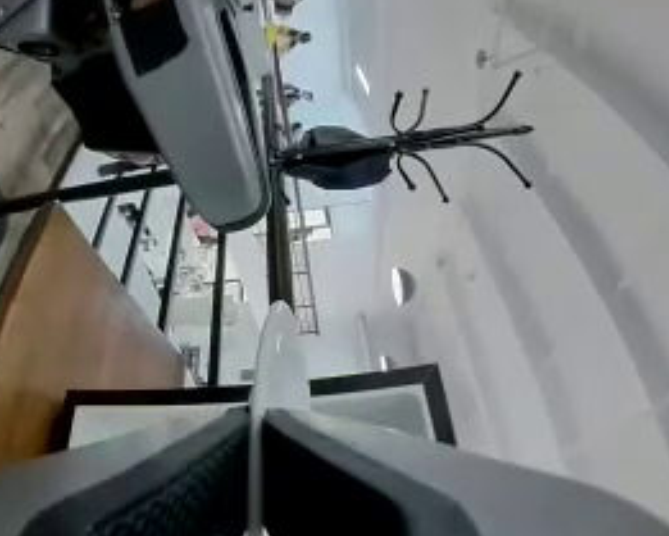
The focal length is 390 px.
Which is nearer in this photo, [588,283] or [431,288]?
[588,283]

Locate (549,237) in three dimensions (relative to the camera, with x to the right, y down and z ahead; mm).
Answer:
(2578, -310, 4502)

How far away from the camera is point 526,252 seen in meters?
4.768

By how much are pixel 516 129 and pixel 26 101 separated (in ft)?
6.966

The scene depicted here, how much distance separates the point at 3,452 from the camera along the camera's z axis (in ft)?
1.209

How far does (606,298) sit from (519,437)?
2053 millimetres

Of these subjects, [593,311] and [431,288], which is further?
[431,288]

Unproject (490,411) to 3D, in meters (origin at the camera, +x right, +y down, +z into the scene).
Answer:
(2.106, 1.920, 5.125)

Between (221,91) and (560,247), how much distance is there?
5.059 meters

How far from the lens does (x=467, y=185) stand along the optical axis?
5.225 m

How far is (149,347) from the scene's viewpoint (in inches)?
33.70

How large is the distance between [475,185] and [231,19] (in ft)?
18.025

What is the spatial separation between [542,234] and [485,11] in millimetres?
2727

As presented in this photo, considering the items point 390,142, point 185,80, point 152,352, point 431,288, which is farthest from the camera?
point 431,288

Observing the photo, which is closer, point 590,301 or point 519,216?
point 590,301

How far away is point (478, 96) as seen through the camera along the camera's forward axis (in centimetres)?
446.9

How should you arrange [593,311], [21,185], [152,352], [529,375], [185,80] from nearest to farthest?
[185,80], [152,352], [21,185], [593,311], [529,375]

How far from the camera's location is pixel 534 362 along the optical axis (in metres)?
4.713

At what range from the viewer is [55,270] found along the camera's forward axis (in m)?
0.521

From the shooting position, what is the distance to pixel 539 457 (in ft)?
14.818

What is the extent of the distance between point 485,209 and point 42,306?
5341mm

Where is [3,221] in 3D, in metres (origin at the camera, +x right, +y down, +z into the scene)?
(-1.353, -0.154, 1.233)

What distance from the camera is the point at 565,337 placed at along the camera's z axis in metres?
4.370
